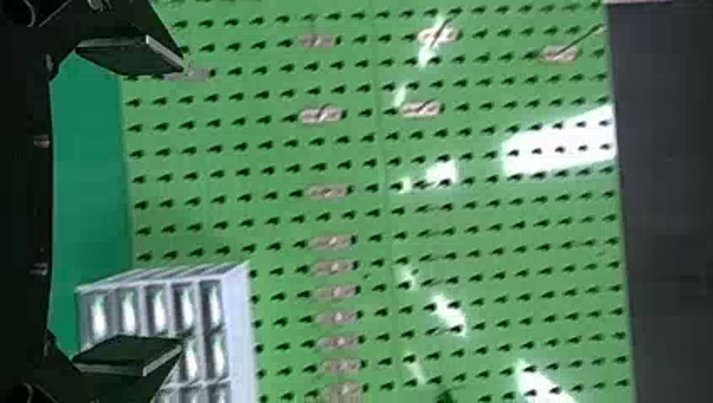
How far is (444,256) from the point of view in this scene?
74.5 cm

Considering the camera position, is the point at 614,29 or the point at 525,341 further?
the point at 614,29

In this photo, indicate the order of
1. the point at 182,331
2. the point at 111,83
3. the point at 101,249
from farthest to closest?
1. the point at 111,83
2. the point at 101,249
3. the point at 182,331

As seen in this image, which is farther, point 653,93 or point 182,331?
point 653,93

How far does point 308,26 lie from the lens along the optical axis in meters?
0.718

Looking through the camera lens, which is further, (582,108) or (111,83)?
(582,108)

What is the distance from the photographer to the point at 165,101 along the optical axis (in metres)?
0.712

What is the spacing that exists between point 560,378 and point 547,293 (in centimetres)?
17.9

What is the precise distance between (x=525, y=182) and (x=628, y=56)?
0.419 metres

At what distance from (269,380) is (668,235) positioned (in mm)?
947

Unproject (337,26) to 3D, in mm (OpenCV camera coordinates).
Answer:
(-37, -356, 721)

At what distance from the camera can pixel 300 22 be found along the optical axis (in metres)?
0.716

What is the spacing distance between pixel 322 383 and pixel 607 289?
0.622m

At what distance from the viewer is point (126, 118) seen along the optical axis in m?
0.696

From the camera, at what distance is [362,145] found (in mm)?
723

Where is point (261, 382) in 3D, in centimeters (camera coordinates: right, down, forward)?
(-18.5, 35.0, 70.9)

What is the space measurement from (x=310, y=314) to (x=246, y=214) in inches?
9.25

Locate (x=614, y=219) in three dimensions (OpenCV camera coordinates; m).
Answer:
(0.557, 0.032, 0.773)

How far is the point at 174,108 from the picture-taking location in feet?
2.298

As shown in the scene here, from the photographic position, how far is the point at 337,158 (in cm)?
72.0

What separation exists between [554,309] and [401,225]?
0.366 metres

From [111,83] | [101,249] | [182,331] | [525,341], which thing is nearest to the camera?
[182,331]

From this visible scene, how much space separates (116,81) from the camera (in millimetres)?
689
